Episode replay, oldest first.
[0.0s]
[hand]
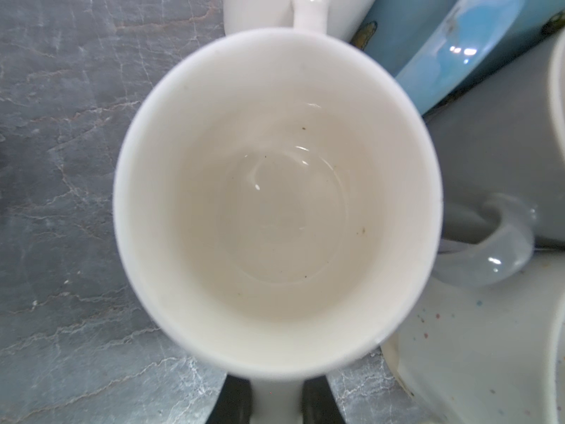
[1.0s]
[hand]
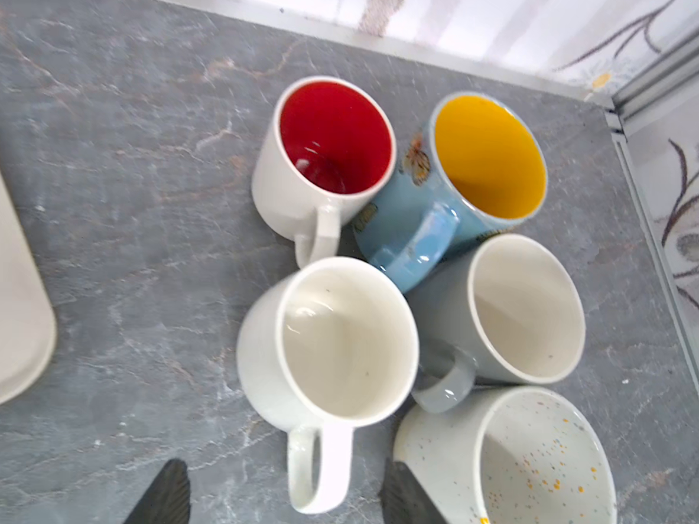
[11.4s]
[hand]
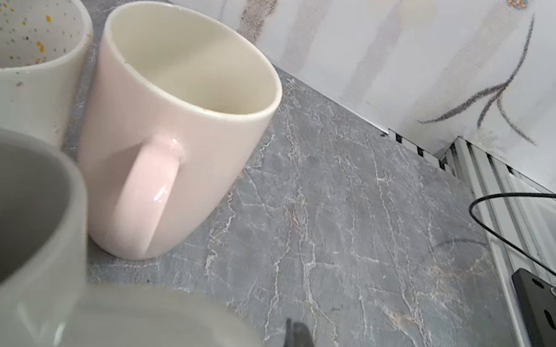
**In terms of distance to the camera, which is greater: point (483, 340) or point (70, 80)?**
point (483, 340)

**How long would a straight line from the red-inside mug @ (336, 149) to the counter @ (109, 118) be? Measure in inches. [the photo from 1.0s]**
6.8

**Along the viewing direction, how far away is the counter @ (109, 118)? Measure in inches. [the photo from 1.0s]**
10.7

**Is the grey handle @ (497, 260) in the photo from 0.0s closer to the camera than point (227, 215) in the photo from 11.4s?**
Yes

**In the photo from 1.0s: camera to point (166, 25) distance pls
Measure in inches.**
12.4

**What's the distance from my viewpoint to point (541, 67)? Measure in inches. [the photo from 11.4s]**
19.4

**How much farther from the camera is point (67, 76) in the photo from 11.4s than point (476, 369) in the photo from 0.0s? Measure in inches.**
2.4

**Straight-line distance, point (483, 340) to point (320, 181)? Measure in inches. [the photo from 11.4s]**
5.7

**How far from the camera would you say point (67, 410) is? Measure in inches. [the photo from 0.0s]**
4.6

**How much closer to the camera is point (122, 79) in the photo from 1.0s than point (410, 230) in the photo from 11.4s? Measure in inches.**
2.7

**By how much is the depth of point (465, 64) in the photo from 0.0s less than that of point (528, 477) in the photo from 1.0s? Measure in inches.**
7.9

